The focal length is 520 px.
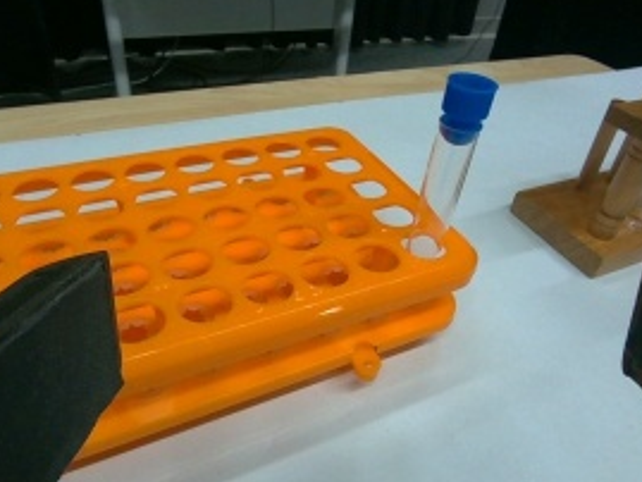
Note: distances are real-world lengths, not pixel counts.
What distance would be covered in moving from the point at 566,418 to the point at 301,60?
2.17 m

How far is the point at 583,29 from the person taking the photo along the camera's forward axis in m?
1.24

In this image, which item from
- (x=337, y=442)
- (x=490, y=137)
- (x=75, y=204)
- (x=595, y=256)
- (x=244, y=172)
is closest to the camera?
(x=337, y=442)

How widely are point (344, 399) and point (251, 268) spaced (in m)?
0.07

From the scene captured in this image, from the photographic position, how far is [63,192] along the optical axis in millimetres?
218

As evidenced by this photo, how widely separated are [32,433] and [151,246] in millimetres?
135

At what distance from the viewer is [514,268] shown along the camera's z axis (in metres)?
0.28

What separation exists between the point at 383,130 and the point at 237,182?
19.2 cm

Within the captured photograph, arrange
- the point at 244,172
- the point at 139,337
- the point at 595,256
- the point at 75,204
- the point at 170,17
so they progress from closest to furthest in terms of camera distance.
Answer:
the point at 139,337 < the point at 75,204 < the point at 244,172 < the point at 595,256 < the point at 170,17

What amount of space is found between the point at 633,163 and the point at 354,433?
191 mm

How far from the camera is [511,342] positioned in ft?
0.78

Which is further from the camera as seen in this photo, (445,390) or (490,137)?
(490,137)

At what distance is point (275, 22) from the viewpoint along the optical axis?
1.76 m

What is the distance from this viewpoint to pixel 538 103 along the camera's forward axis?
468 mm

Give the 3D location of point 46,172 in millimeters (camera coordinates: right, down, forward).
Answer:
(-120, -30, 226)

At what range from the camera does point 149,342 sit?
0.16m

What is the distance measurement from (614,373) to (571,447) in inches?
2.00

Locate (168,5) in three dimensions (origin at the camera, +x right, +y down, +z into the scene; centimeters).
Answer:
(-46.5, -71.4, 158.8)

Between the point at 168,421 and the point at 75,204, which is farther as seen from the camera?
the point at 75,204

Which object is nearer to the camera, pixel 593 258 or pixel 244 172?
pixel 244 172

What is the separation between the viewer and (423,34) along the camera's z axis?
2509 millimetres

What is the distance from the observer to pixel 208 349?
0.539 feet

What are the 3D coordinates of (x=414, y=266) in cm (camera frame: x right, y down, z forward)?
(3.6, 1.0, 19.9)
